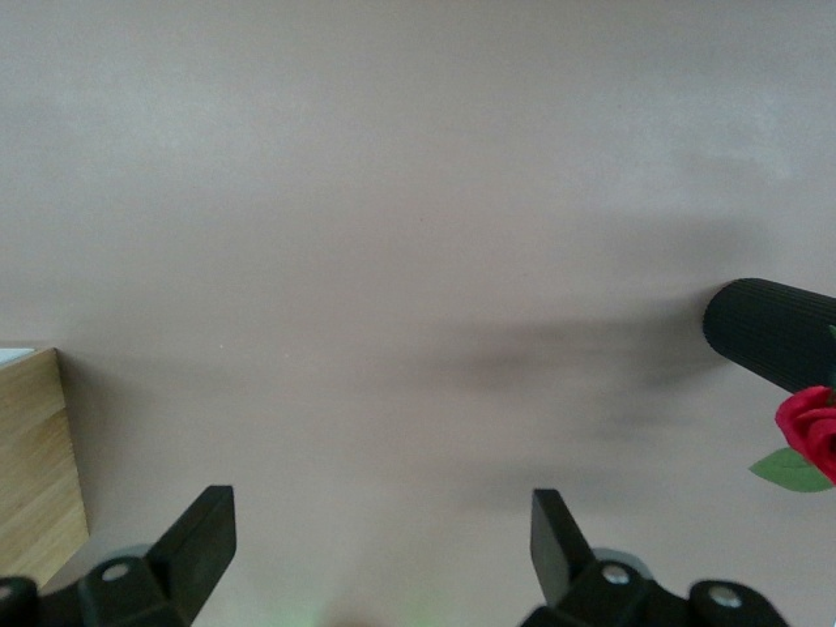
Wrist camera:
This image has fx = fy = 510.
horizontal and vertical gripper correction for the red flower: right 0.196 m; up 0.002 m
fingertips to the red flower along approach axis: 0.076 m
